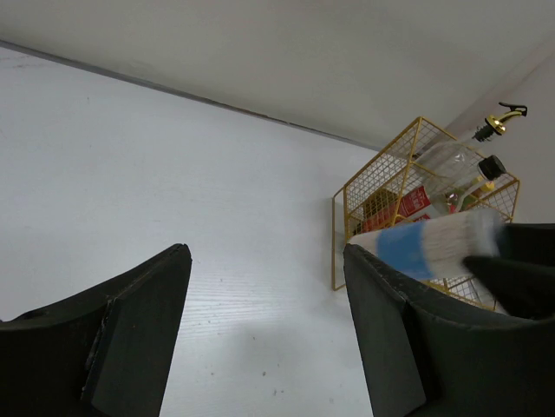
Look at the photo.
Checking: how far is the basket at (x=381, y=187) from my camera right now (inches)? Approximately 23 inches
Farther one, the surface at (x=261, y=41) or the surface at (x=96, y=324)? The surface at (x=261, y=41)
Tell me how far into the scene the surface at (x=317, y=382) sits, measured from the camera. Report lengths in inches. Approximately 18 inches
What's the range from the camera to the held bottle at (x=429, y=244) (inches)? Approximately 12 inches
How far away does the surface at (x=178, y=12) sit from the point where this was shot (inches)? Approximately 21 inches
